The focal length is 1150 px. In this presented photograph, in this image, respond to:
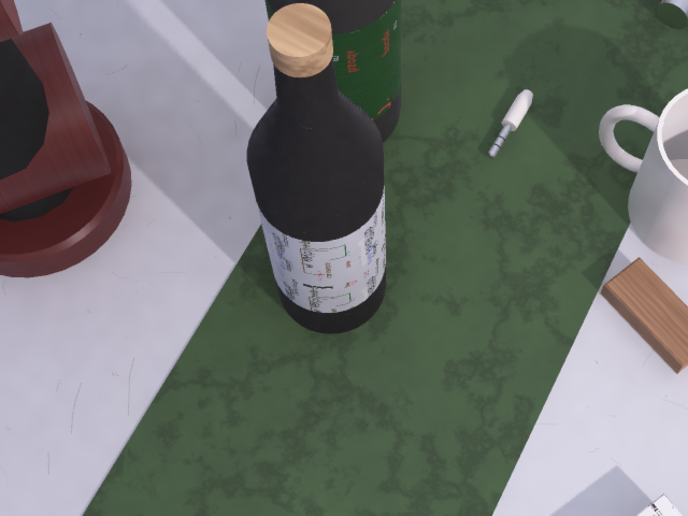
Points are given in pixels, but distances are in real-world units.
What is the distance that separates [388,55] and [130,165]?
0.724 ft

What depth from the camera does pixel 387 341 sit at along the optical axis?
2.576 feet

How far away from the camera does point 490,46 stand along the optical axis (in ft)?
2.888

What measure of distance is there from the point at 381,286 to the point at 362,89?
13.2 cm

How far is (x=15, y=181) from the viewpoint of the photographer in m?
0.731

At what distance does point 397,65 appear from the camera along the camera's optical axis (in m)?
0.783

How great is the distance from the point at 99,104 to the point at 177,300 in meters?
0.176

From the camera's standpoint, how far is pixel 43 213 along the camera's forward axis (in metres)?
0.796

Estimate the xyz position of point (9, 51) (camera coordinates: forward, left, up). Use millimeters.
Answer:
(595, 173, 107)

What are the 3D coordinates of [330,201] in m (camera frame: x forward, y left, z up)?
(0.615, 0.007, 0.030)

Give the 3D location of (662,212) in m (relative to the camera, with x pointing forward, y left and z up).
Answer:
(0.758, -0.212, 0.030)

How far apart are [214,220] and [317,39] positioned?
0.322 meters

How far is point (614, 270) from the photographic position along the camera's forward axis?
31.55 inches

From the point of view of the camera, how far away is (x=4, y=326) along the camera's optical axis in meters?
0.803

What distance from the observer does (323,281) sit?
70.4 cm

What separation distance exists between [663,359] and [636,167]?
0.447ft

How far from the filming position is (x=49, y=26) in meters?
0.739
